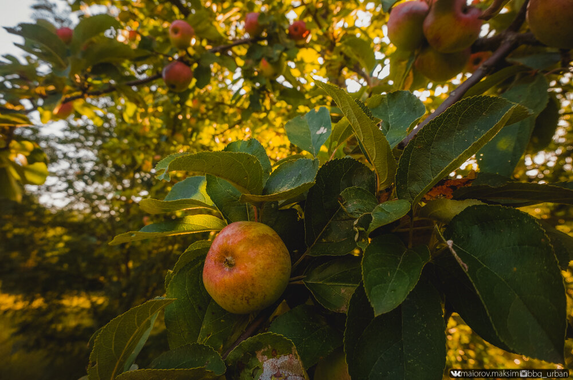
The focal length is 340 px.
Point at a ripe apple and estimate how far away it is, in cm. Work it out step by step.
Pixel: (246, 267)
Edge pixels: (230, 312), (262, 224)
Span in pixels = sqrt((262 - 230)^2 + (312 - 224)^2) = 94 px
True span: about 6.9 cm
Distance = focal length * true span / span in pixels = 340 * 6.9 / 94 = 25.0 cm
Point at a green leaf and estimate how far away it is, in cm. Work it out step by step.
Pixel: (513, 277)
Edge pixels: (477, 205), (558, 362)
Span in pixels = sqrt((558 - 477)^2 + (362 - 205)^2) = 177 px
True span: about 9.3 cm
Distance = focal length * true span / span in pixels = 340 * 9.3 / 177 = 17.9 cm
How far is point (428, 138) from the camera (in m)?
0.224
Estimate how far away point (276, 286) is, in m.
0.251
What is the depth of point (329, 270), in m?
0.248
